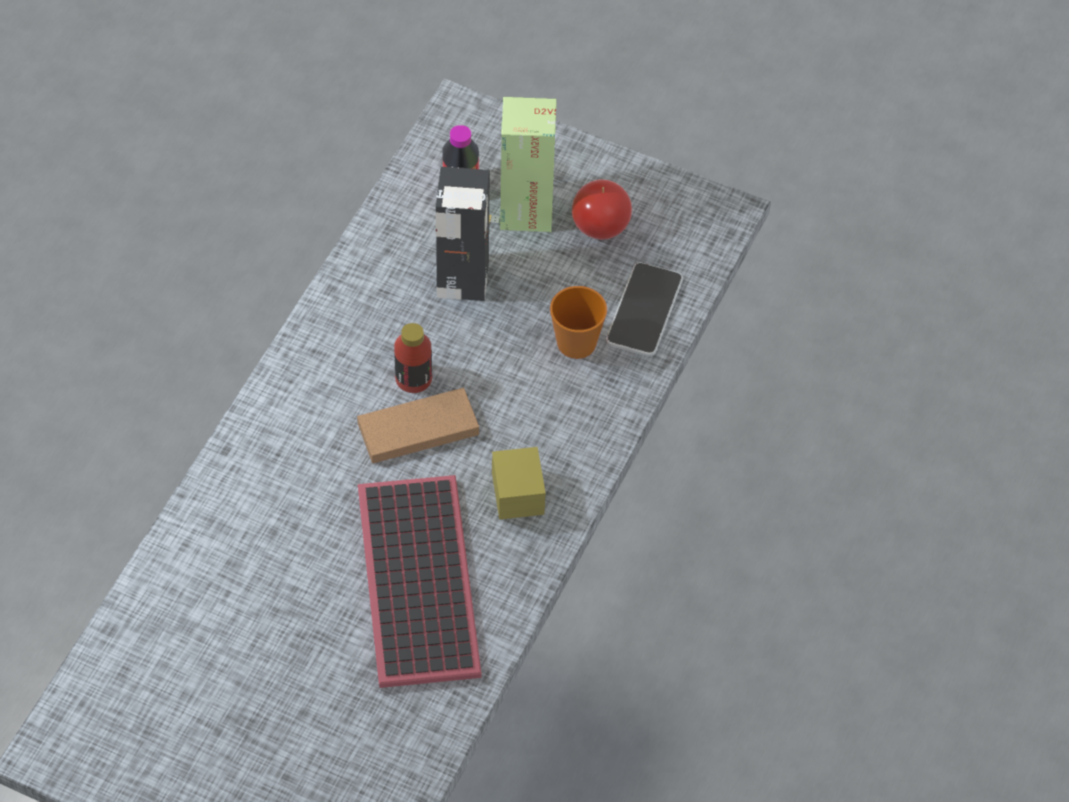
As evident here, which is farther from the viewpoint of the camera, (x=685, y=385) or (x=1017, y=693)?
(x=685, y=385)

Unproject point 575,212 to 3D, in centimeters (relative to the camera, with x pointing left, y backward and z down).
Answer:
(-5.7, -395.6, -26.3)

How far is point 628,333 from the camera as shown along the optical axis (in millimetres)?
3891

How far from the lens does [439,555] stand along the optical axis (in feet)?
12.05

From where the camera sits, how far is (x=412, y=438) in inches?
148.49

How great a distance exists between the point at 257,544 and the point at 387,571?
0.18 m

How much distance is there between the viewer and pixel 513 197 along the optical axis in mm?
3935

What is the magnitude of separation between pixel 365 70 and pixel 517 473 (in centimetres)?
168.7

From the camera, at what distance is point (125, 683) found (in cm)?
357.9

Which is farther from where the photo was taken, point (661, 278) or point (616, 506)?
point (616, 506)

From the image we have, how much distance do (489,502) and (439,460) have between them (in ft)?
0.31

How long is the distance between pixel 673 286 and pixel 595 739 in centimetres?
86.1

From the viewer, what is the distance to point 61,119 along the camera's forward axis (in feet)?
16.84

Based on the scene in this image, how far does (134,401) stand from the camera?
478.9 centimetres

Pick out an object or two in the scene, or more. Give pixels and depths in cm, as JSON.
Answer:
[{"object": "phone", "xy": [644, 309], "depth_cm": 391.4}, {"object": "cup", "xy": [577, 320], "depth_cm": 389.1}]

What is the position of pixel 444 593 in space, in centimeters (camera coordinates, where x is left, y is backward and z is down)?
(11.5, -364.2, 24.8)

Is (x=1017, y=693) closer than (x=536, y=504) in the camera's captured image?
No

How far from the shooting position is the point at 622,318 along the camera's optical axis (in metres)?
3.90
